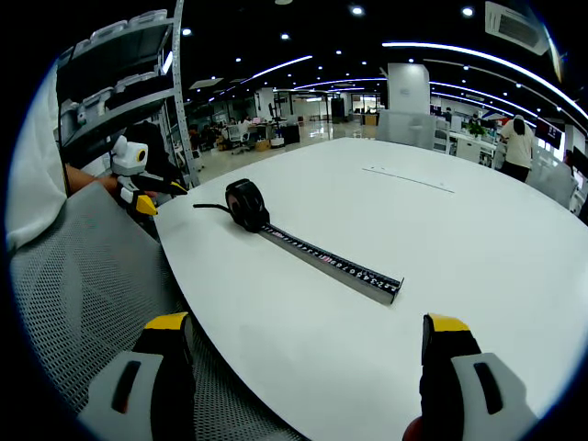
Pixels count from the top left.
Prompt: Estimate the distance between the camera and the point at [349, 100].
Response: Looks like 5615 mm.

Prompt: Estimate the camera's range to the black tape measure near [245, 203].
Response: 322 mm, roughly.

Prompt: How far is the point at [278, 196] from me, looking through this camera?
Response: About 467 mm from the camera.

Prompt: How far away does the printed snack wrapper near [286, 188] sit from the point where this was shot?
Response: I don't see the printed snack wrapper anywhere in the frame.

